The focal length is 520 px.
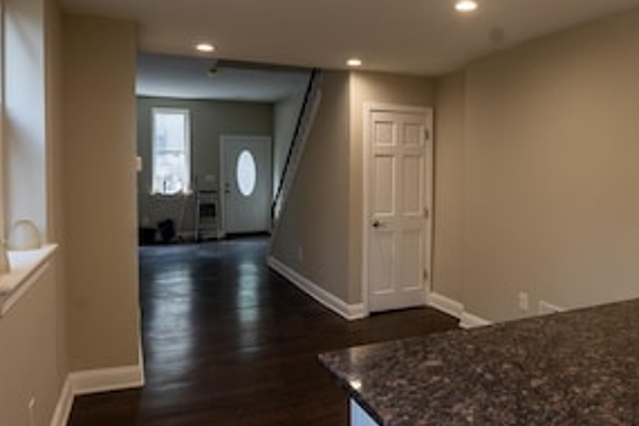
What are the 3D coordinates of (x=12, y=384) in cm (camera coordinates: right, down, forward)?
(-109, 61, 209)

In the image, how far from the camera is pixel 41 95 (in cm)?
265

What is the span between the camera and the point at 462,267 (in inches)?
185

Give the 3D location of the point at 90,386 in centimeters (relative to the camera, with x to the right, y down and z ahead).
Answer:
(-143, 111, 366)

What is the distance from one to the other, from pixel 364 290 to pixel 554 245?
2033 millimetres

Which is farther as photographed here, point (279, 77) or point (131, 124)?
point (279, 77)

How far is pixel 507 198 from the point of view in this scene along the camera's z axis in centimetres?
404

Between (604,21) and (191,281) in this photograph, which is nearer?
(604,21)

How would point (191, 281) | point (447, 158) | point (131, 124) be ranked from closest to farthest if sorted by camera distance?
1. point (131, 124)
2. point (447, 158)
3. point (191, 281)

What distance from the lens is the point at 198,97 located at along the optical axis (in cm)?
961

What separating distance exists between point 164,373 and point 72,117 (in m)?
1.84

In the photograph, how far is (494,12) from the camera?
3042 mm

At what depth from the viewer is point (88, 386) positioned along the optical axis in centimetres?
366

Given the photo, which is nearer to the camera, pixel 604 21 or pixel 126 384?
pixel 604 21

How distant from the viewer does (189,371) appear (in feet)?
12.9

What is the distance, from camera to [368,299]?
5.15 metres

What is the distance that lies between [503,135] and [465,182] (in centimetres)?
70

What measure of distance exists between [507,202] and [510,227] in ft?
0.65

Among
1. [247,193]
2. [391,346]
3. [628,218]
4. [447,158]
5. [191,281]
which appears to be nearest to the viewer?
[391,346]

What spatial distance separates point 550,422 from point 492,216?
11.2 feet

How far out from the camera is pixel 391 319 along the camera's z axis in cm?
501

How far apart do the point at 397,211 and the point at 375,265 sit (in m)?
0.58

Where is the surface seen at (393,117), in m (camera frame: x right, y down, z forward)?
(0.77, -0.96, 5.09)
